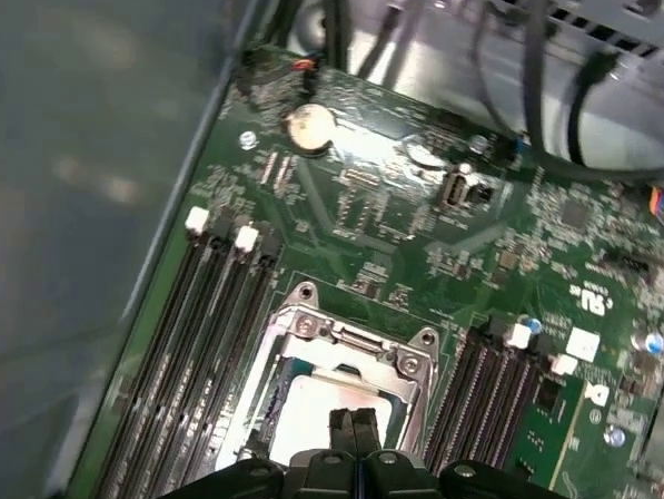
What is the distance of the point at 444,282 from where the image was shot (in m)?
0.195

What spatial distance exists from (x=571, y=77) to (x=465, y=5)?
2.48 inches

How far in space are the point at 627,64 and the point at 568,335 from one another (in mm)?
136

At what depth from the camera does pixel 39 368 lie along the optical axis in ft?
0.415

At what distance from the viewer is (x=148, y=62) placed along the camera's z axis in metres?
0.126

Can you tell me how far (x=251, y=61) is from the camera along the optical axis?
19.3 cm

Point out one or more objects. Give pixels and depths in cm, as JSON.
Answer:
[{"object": "cpu", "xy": [303, 407], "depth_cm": 17.9}, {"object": "socket", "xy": [352, 338], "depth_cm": 18.5}]

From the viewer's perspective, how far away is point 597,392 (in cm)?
19.6

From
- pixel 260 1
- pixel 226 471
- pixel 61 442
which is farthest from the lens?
pixel 260 1

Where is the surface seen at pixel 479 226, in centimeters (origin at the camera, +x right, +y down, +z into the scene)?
(6.6, -1.0, 19.7)

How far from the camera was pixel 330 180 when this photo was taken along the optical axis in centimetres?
19.4

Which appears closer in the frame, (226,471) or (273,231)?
(226,471)

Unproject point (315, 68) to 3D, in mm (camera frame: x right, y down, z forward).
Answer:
(-7, -74, 180)

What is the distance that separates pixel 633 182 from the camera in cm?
19.6

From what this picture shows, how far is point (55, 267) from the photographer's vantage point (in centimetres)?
11.6

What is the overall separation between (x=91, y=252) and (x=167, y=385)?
7.6cm

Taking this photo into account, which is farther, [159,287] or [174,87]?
[159,287]

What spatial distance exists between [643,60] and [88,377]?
28.5 centimetres
